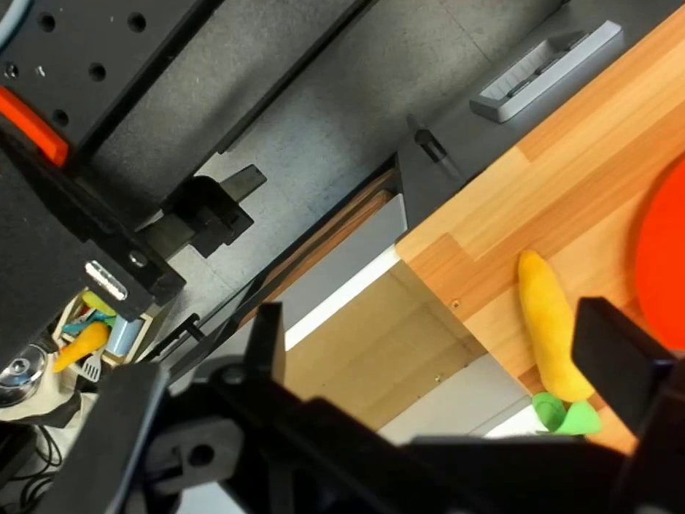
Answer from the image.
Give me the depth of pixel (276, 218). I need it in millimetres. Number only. 1003
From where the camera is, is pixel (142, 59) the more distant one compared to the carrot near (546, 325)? nope
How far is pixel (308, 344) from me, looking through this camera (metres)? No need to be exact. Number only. 0.51
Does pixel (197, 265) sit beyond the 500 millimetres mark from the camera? yep
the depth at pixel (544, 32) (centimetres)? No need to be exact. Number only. 63
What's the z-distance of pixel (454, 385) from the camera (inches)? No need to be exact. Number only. 20
